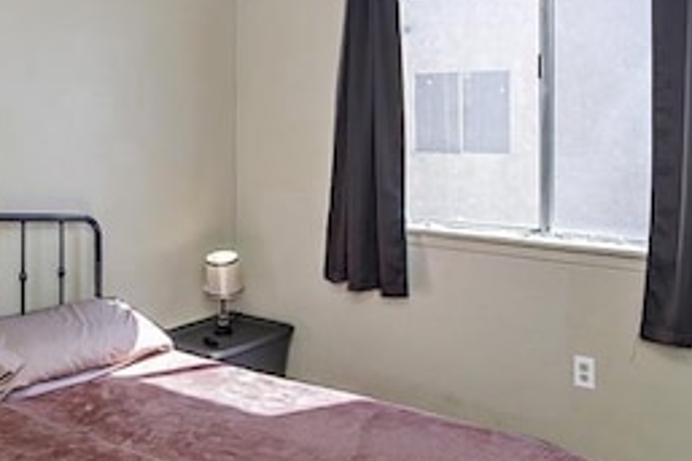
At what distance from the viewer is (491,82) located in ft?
11.9

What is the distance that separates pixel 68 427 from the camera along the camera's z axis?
7.86ft

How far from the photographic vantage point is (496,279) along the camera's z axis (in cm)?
365

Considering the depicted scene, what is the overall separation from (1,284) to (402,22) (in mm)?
2130

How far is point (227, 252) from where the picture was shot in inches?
166

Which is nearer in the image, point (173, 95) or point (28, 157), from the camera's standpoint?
point (28, 157)

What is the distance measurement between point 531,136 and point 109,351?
195 cm

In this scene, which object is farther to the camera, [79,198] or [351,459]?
[79,198]

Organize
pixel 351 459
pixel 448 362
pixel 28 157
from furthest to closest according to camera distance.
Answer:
pixel 448 362 > pixel 28 157 > pixel 351 459

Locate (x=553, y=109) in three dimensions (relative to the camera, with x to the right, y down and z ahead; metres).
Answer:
(0.86, -0.53, 3.47)

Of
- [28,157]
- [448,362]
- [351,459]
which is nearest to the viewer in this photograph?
[351,459]

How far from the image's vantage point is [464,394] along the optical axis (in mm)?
3793

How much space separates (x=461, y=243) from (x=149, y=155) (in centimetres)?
150

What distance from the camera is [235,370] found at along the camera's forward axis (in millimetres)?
2995

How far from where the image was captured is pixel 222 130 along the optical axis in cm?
423

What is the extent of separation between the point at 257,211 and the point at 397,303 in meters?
0.92

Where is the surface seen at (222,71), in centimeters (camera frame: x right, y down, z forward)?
(-66, -85, 418)

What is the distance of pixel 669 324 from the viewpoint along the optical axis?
3.24 meters

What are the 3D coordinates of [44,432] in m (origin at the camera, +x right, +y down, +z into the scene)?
(-0.86, 0.56, 2.33)

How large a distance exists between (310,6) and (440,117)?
2.89 ft

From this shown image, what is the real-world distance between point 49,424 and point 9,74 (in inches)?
56.2

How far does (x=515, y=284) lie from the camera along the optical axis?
3601mm

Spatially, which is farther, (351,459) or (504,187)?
(504,187)
